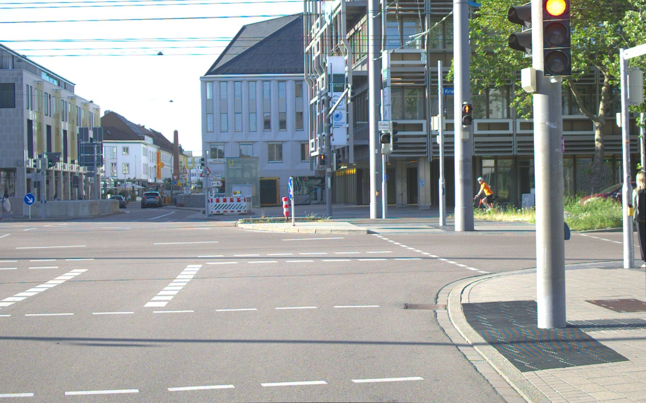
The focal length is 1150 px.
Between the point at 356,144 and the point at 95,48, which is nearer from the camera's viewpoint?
the point at 95,48

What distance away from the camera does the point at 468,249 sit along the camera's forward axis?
23.8 meters

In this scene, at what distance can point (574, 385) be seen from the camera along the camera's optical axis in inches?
331

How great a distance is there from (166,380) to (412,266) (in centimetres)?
1142

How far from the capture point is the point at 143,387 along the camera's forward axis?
8423 millimetres

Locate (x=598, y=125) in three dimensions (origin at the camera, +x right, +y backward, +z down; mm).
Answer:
(16300, -67675, -4190)

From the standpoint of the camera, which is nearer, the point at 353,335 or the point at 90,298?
the point at 353,335

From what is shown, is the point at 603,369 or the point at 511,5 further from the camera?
the point at 511,5

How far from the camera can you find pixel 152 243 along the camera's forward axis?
86.6 feet

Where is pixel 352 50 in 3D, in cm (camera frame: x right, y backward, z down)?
(189, -6941, -879)

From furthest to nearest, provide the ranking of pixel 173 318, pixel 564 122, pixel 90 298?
pixel 564 122, pixel 90 298, pixel 173 318

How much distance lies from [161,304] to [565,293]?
16.8ft

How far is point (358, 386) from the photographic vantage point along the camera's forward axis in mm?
8437

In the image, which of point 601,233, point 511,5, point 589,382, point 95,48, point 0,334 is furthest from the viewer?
point 511,5

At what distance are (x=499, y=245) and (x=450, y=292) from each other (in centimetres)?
958

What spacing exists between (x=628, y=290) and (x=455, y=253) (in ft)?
26.1

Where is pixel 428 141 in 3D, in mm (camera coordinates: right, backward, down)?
(6250, -66721, -3247)

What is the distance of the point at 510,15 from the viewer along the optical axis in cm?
5700

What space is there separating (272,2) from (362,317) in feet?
75.2

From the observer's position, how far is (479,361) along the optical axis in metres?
9.72

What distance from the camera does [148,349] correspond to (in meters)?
10.2

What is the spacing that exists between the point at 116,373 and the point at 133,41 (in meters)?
25.8

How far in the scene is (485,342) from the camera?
10873 mm
